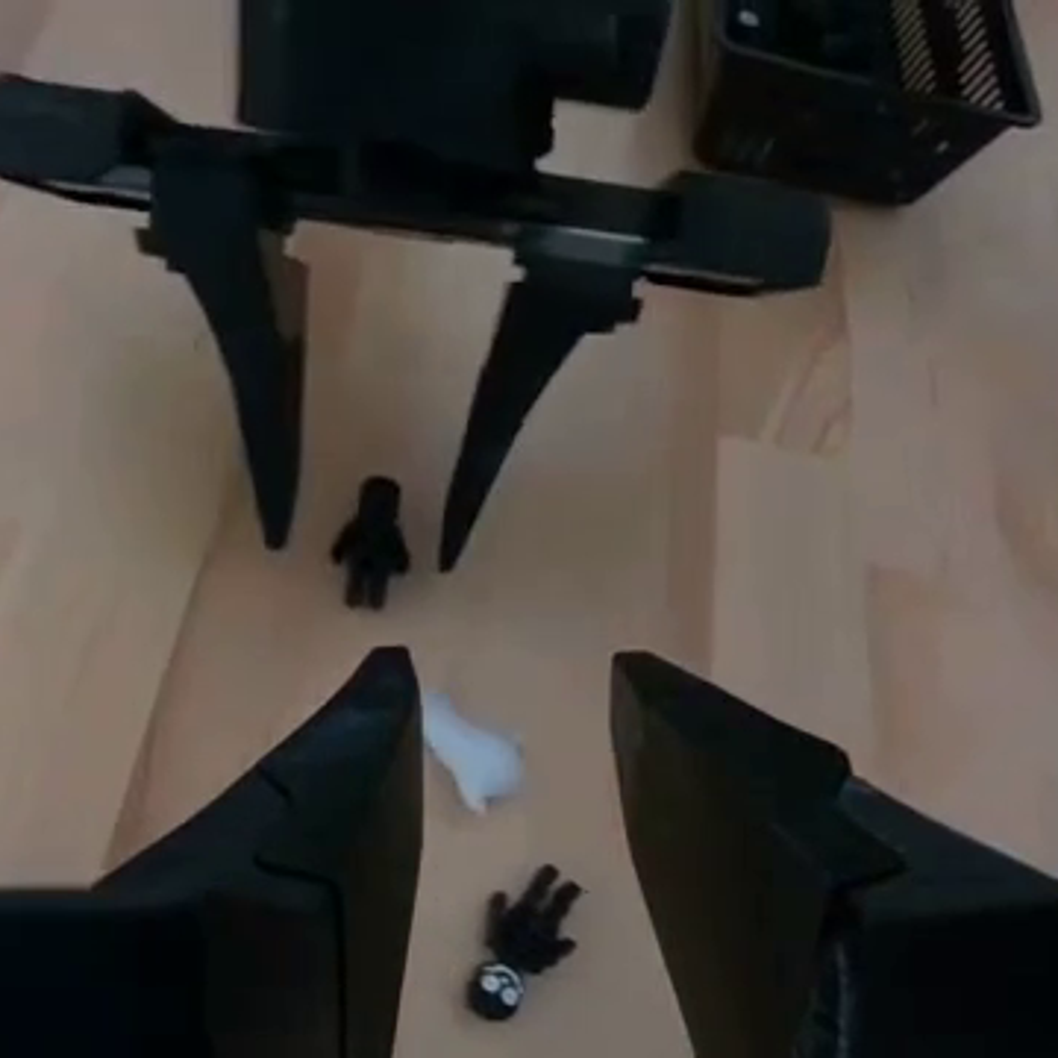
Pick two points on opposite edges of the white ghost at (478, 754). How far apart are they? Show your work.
Real span ≈ 3.0 cm
Edges: (438, 691), (504, 795)
Span in the image = sqrt((504 - 438)^2 + (795 - 691)^2) = 123 px
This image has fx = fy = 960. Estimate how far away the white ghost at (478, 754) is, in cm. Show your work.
Depth = focal length * real span / span in the image = 960 * 3.0 / 123 = 23.4 cm
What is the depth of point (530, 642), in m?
0.25
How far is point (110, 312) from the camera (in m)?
0.28
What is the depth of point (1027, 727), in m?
0.26
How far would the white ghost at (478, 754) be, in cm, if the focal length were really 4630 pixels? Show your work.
Depth = focal length * real span / span in the image = 4630 * 3.0 / 123 = 112.9 cm
